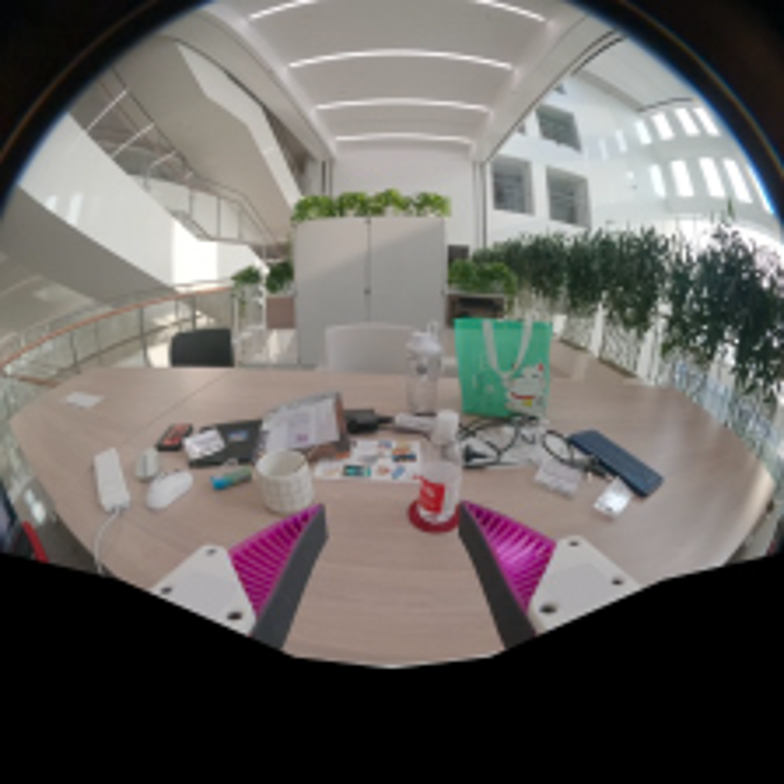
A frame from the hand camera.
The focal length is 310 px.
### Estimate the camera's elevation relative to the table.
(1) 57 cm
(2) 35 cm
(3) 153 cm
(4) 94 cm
2

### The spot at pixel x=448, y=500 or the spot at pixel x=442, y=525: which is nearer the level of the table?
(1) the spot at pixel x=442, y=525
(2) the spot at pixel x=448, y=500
1

